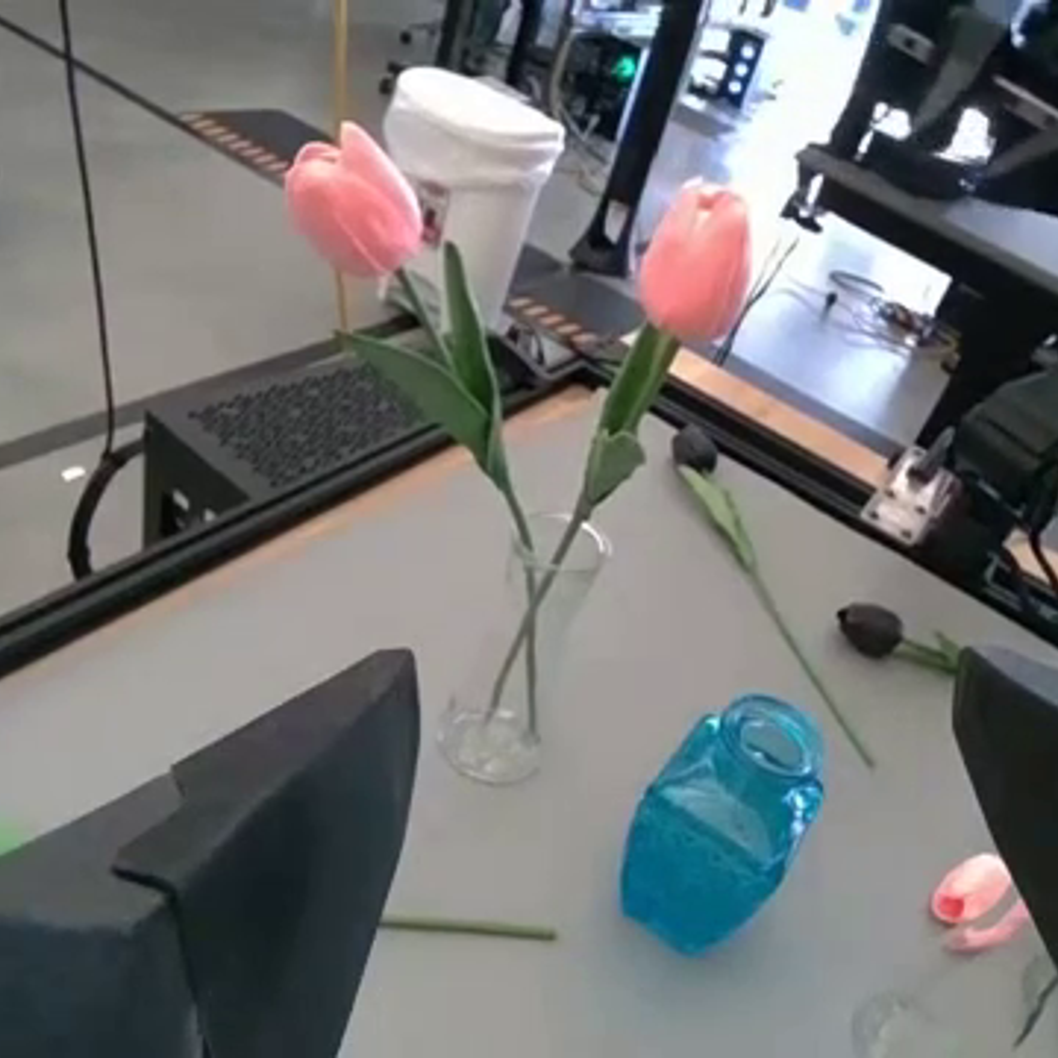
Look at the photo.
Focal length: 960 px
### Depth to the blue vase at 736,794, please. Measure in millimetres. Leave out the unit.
391

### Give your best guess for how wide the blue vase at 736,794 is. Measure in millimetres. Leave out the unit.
64

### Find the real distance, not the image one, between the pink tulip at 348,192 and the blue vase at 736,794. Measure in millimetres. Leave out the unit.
269

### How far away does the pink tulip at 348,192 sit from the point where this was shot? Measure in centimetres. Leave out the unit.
27.7

